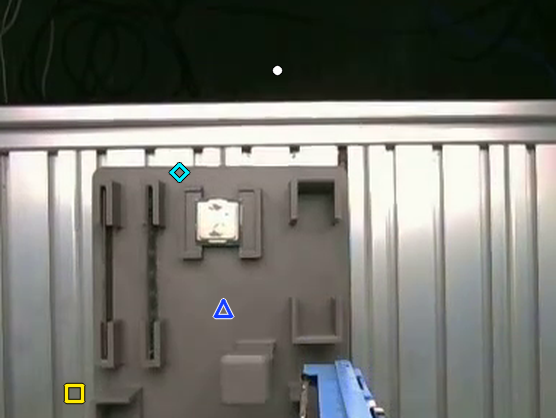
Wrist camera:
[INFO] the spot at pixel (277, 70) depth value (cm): 135.6
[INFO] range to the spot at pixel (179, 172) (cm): 47.6
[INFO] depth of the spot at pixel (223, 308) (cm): 46.3
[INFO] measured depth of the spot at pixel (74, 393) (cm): 47.0
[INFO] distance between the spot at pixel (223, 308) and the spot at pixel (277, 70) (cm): 97.7
